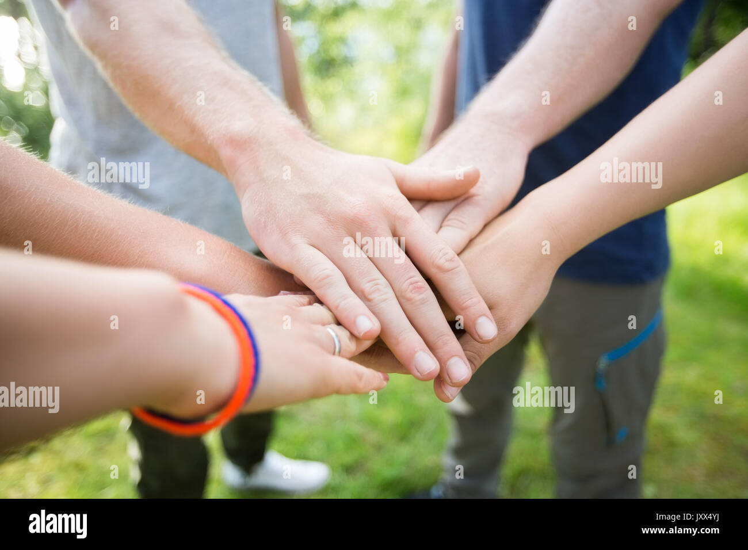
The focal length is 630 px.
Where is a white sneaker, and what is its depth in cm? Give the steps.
Location: (277, 475)
Opposite edges: (221, 475), (329, 475)
Size in the image = 329 − 221 = 108 px
Real size ≈ 29.6 cm
Distance = focal length × real size ÷ size in the image = 630 × 29.6 ÷ 108 = 172.7 cm
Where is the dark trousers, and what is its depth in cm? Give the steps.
Location: (191, 455)
Opposite edges: (141, 472), (269, 433)
Size in the image = √((269 − 141)² + (472 − 433)²) = 134 px
Real size ≈ 28.1 cm
Distance = focal length × real size ÷ size in the image = 630 × 28.1 ÷ 134 = 132.1 cm
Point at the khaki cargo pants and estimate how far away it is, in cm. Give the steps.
Location: (598, 387)
Opposite edges: (468, 497), (663, 279)
Size in the image = √((663 − 468)² + (497 − 279)²) = 292 px
Real size ≈ 58.8 cm
Distance = focal length × real size ÷ size in the image = 630 × 58.8 ÷ 292 = 126.9 cm
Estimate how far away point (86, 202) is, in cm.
94.0
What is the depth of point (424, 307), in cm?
95.1
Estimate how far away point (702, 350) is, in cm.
230.7
